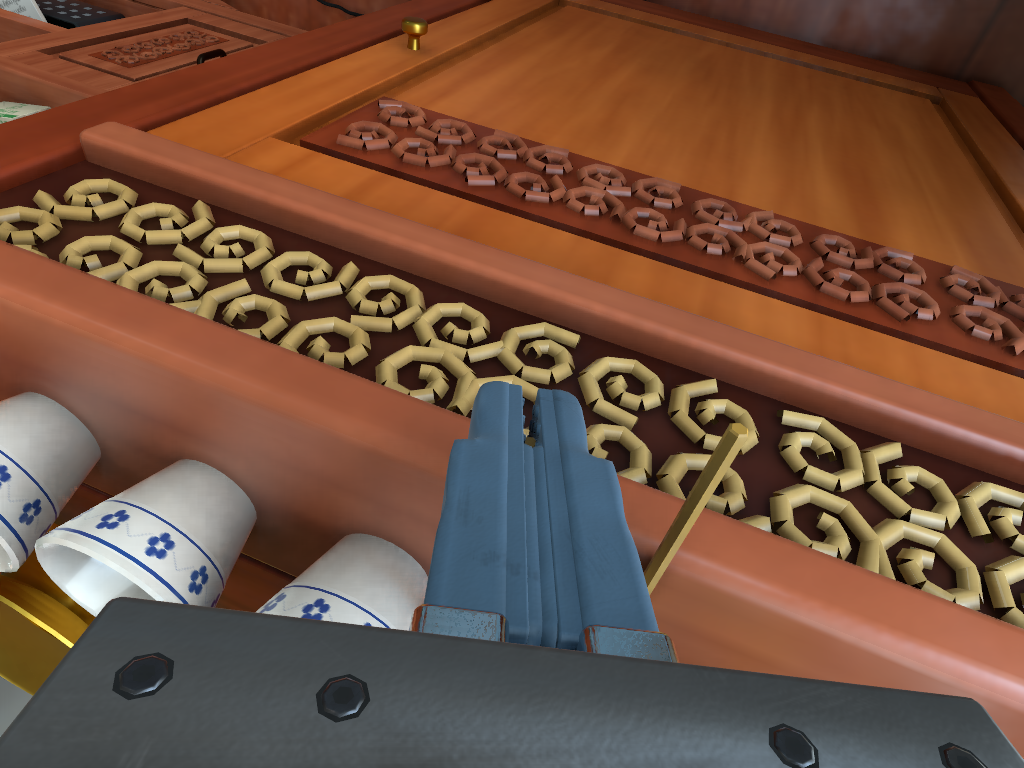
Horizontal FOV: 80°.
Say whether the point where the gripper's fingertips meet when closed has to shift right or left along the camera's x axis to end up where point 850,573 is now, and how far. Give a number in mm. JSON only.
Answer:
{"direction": "right", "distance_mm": 89}

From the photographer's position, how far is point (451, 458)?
0.11 m

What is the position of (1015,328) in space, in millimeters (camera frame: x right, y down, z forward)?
(286, -32, 347)

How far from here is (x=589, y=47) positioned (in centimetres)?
69.1

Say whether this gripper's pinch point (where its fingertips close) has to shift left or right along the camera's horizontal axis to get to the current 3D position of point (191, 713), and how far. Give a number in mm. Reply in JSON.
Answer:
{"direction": "left", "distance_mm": 30}

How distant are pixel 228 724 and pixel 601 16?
946mm

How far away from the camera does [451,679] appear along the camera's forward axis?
6.0 centimetres

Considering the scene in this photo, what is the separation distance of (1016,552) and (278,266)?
12.90 inches

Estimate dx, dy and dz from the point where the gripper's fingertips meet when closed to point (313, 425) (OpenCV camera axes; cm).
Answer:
(-6.0, -0.1, 2.6)

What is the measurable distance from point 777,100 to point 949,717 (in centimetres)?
71.7

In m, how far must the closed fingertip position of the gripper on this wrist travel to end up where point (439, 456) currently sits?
0.03

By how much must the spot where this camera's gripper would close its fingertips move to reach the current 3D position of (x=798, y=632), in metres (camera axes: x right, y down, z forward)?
(0.073, 0.052, 0.007)

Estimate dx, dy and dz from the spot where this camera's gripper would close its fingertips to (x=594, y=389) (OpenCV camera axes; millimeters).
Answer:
(32, -10, 100)

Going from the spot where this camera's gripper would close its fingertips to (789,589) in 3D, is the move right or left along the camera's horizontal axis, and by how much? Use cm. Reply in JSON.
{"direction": "right", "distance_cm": 7.0}

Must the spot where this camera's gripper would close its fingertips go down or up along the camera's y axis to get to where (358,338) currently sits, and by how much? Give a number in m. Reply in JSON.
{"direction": "up", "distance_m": 0.032}

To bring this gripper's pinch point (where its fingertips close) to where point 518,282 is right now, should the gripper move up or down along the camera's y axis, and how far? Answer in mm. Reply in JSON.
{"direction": "up", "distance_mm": 61}

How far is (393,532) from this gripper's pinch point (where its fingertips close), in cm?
7.1

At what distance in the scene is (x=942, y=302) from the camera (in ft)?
1.20

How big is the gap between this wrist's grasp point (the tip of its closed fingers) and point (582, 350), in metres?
0.13

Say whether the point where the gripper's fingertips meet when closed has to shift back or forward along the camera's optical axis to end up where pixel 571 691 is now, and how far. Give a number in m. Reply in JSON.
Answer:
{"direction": "back", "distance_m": 0.092}
